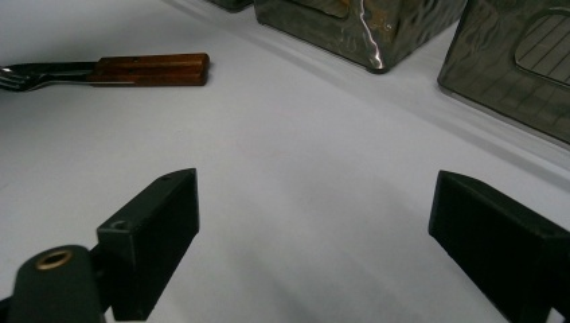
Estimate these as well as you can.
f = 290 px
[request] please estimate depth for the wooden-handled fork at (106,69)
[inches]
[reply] 9.3
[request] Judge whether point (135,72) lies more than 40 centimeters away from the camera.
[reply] no
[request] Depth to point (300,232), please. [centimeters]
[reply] 14.1
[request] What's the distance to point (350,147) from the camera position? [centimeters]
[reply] 17.2
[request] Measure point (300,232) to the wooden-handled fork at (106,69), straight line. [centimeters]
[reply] 21.0
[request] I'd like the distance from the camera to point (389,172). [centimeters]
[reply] 15.8
